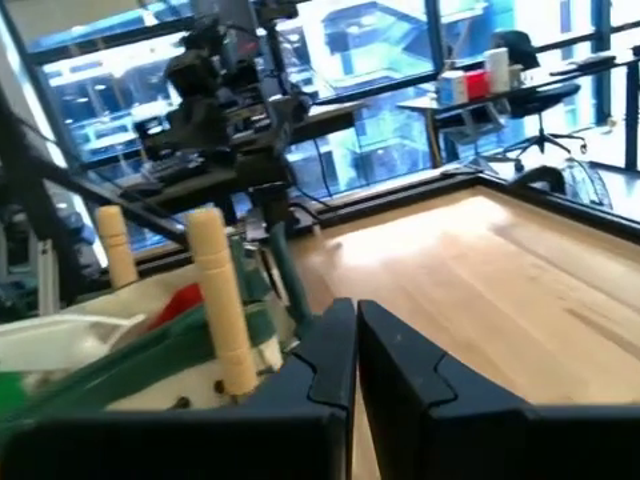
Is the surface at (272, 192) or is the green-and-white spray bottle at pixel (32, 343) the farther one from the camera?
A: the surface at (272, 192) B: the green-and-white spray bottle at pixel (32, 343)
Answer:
A
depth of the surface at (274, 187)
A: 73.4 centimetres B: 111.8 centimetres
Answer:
A
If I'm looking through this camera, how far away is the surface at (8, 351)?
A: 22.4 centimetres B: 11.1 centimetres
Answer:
A
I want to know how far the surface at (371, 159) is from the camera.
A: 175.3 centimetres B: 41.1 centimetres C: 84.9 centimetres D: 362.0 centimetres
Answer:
D
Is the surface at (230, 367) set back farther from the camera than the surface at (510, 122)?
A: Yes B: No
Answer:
B
